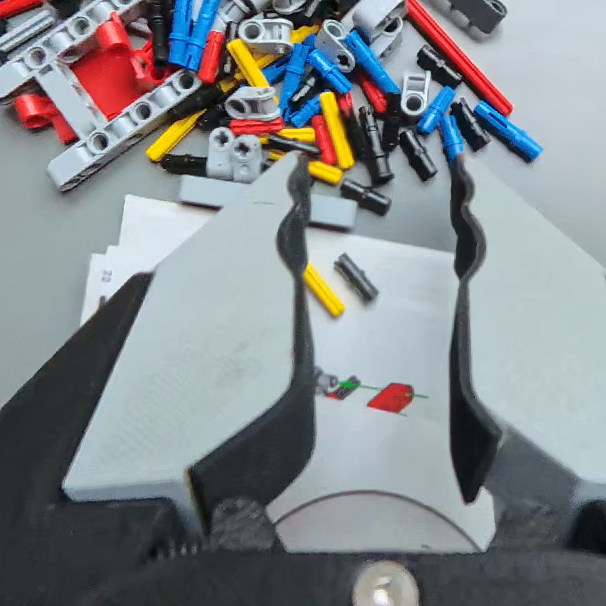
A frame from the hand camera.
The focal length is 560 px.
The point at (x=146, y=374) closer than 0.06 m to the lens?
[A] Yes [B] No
[B]

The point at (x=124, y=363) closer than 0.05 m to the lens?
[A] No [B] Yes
[A]

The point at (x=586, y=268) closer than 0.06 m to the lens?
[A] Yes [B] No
[B]

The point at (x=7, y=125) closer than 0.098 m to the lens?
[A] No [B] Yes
[A]

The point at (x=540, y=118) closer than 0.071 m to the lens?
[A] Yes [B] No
[B]

